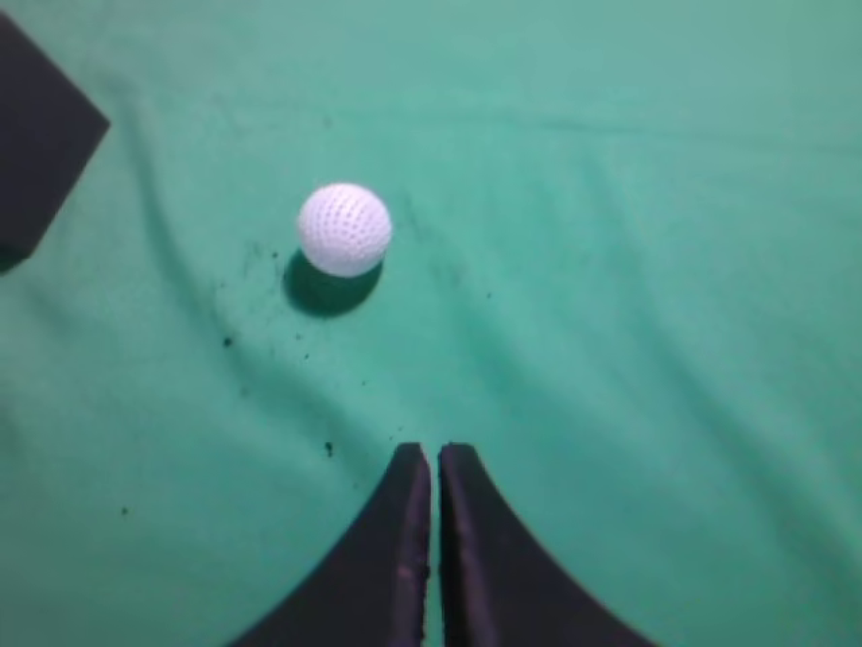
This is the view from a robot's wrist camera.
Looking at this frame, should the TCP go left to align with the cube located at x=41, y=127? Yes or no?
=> yes
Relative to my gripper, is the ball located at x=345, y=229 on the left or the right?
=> left
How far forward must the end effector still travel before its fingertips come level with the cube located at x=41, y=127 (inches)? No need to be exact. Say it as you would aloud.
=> eight inches
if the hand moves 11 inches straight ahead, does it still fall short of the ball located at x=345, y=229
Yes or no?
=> no
